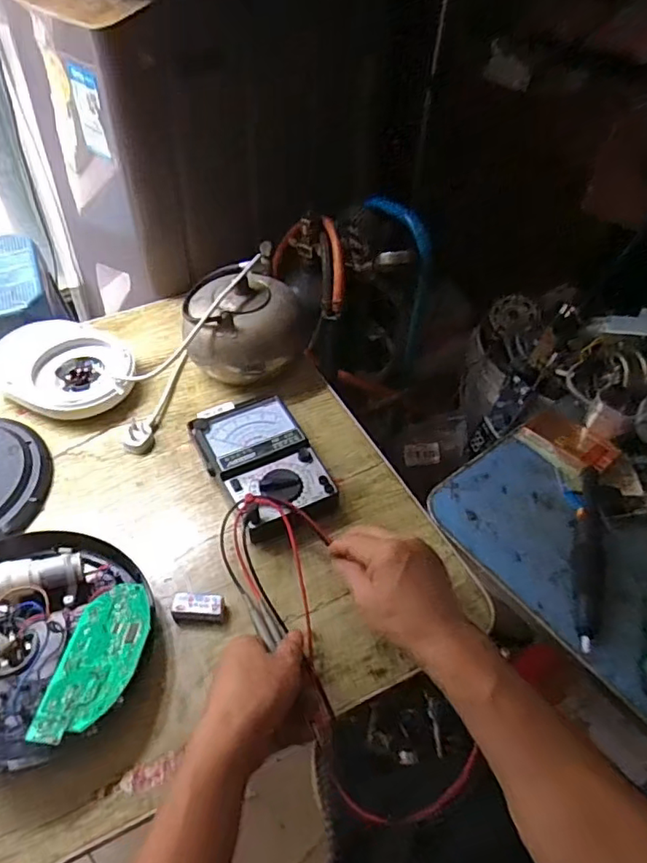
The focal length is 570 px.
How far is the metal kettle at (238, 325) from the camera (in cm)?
78.9
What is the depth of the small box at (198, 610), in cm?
55.9
